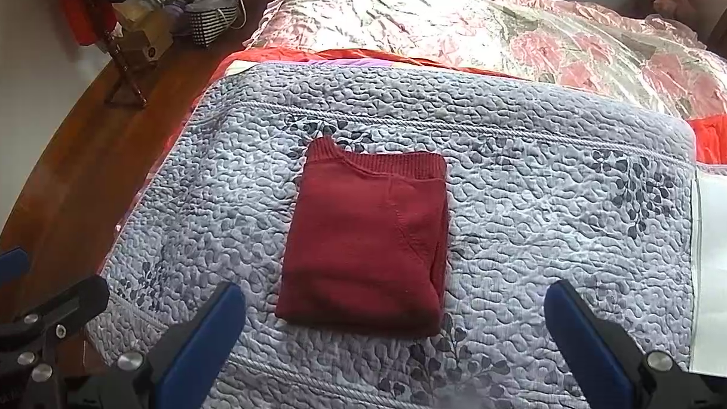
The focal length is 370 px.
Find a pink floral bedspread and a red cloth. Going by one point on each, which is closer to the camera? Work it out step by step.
Pink floral bedspread: at (650, 63), depth: about 109.7 cm
Red cloth: at (365, 252), depth: about 52.1 cm
Comparison: 52.1 < 109.7
Closer to the camera: red cloth
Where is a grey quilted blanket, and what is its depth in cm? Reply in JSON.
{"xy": [571, 184], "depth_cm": 60.1}
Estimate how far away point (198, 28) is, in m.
1.967
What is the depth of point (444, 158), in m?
0.653
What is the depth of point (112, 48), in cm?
153.5
